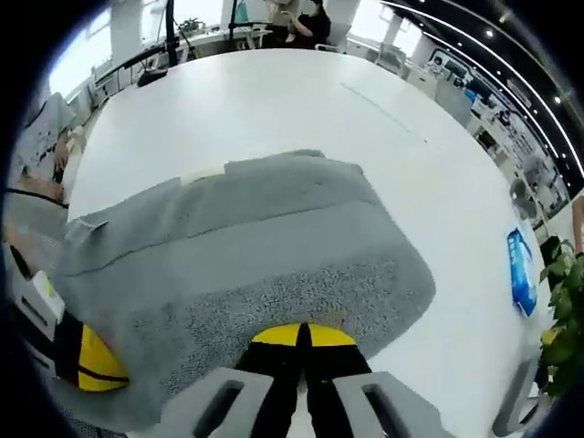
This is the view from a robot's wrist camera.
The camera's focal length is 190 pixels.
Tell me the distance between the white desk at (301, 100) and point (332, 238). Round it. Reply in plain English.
From the white desk at (301, 100) to point (332, 238) it is 24 cm.

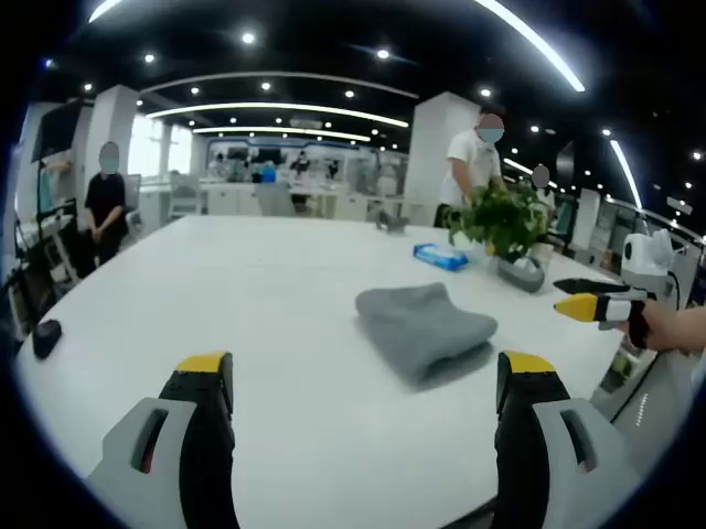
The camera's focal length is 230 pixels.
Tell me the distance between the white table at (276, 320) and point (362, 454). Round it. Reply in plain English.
From the white table at (276, 320) to point (362, 454) it is 24 cm.

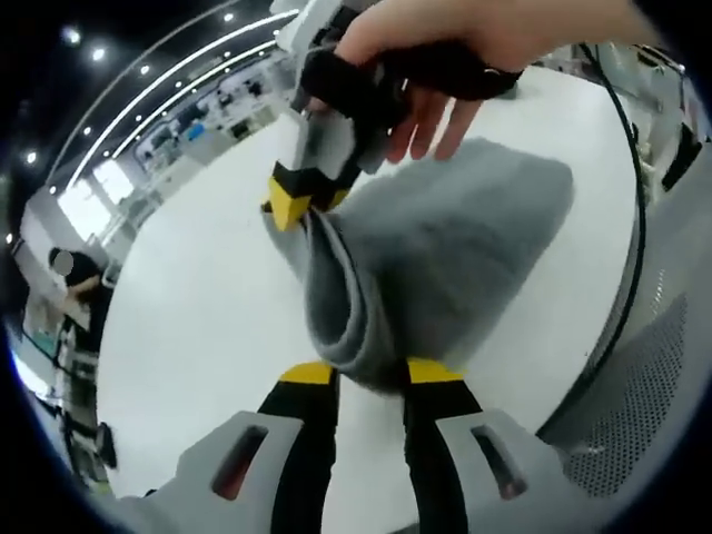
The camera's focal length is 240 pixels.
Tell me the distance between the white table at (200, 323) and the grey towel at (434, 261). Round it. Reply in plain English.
From the white table at (200, 323) to the grey towel at (434, 261) it is 26 cm.

